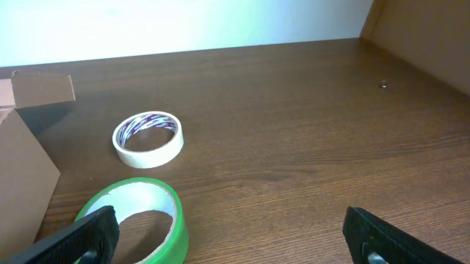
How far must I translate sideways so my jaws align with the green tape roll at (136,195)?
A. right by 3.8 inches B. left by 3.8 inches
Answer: B. left by 3.8 inches
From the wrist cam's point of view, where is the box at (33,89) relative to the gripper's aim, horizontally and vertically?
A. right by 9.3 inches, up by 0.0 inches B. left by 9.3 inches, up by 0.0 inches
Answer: B. left by 9.3 inches, up by 0.0 inches
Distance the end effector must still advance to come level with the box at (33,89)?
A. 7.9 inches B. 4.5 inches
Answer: A. 7.9 inches
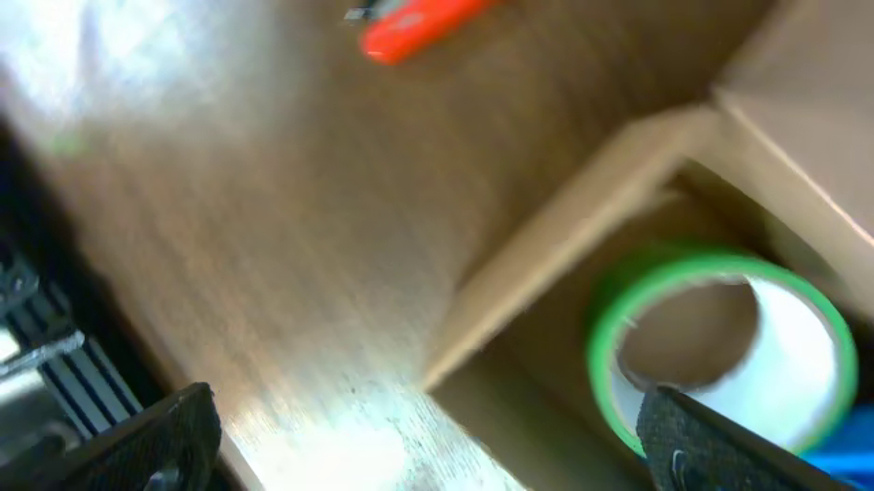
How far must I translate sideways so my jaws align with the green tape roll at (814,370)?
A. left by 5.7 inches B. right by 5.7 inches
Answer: B. right by 5.7 inches
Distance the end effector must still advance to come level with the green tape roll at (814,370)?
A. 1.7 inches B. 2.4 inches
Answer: B. 2.4 inches
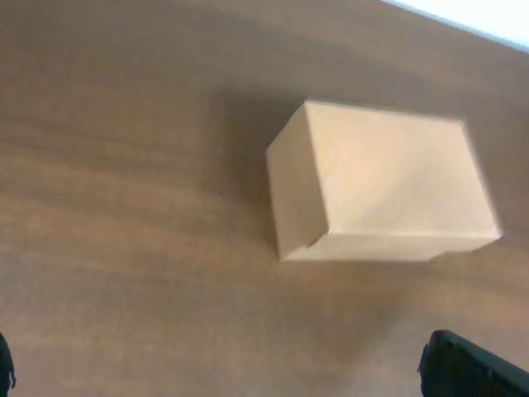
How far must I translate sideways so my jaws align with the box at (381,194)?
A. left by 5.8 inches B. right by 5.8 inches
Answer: B. right by 5.8 inches
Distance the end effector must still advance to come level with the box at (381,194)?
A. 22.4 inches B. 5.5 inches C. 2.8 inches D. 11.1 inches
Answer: D. 11.1 inches
